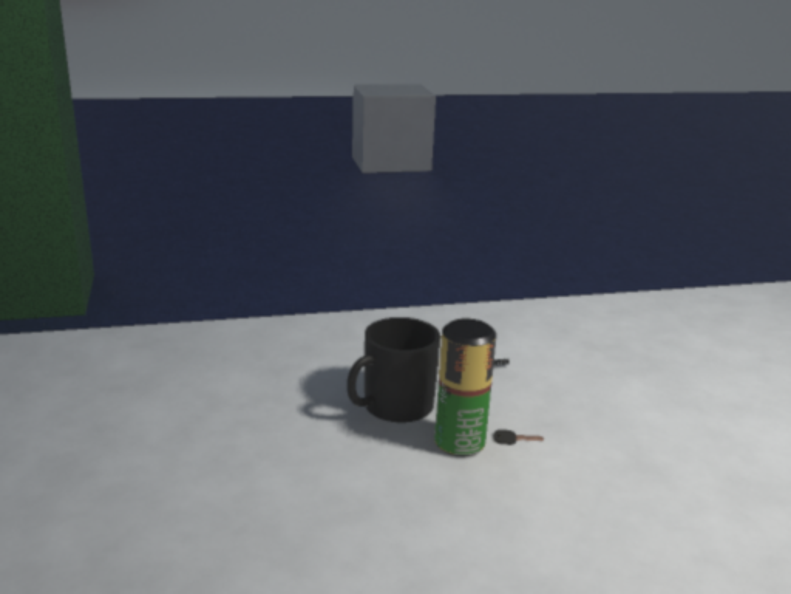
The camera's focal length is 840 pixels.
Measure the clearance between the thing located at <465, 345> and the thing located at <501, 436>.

Roughly 0.011 meters

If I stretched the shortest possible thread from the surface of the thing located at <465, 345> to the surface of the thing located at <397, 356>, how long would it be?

Roughly 0.029 meters

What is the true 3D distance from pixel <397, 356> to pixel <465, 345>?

Roughly 0.098 meters

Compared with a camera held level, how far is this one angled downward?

Roughly 25 degrees

